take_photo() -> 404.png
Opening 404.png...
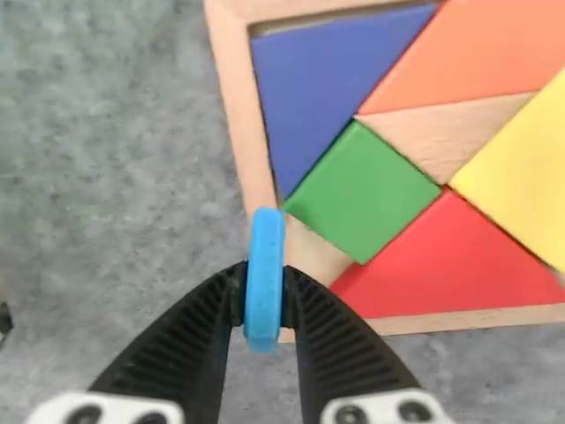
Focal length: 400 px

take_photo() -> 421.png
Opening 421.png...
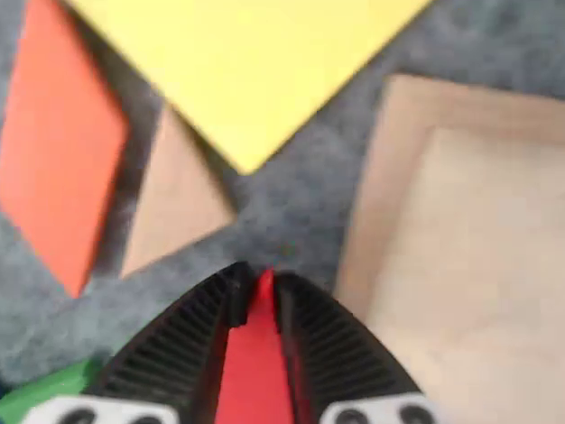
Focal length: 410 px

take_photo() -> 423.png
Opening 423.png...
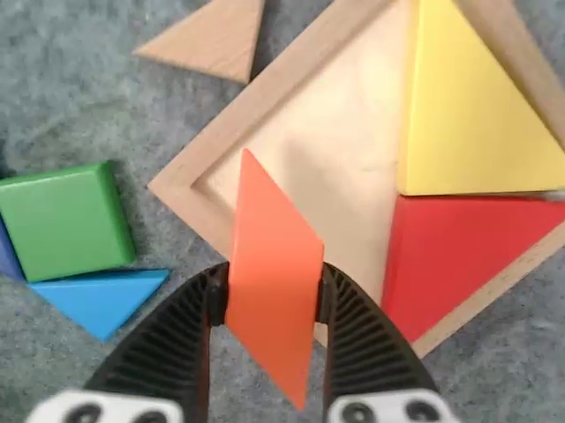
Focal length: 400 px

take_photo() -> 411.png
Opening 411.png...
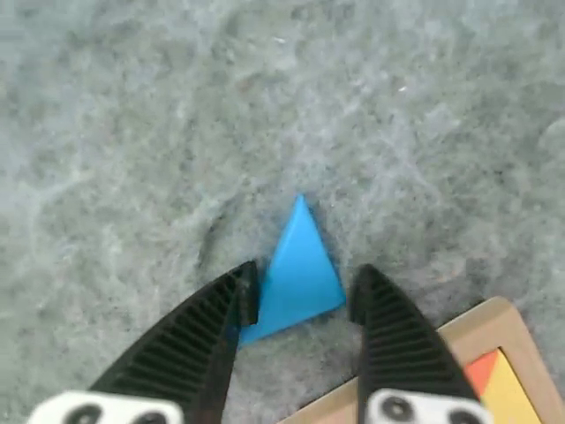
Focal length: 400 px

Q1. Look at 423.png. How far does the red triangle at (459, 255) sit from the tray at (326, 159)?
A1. Roughly 63 millimeters.

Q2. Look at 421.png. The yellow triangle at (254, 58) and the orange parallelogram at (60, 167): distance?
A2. Roughly 54 millimeters.

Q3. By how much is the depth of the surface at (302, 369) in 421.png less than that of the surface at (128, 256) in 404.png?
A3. 61 millimeters.

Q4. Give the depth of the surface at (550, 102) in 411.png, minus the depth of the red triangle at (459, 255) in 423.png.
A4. -36 millimeters.

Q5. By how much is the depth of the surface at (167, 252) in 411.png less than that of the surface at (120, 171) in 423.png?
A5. 21 millimeters.

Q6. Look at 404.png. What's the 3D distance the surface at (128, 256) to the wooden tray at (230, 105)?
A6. Roughly 71 millimeters.

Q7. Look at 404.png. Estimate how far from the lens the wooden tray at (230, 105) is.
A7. Roughly 116 millimeters.

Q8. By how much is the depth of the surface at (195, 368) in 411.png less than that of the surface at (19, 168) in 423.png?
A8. 51 millimeters.

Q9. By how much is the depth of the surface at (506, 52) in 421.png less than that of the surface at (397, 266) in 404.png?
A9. 41 millimeters.

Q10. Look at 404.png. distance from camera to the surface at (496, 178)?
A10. Roughly 125 millimeters.

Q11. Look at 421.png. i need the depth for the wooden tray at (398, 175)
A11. Roughly 105 millimeters.

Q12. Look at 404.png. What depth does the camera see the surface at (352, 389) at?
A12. Roughly 81 millimeters.

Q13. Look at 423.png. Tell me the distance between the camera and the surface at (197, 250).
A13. Roughly 149 millimeters.

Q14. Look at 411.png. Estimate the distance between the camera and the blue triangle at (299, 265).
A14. Roughly 117 millimeters.

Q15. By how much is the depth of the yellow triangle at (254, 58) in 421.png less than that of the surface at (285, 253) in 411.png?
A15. 26 millimeters.

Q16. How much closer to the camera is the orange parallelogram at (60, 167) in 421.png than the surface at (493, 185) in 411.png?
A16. 21 millimeters.

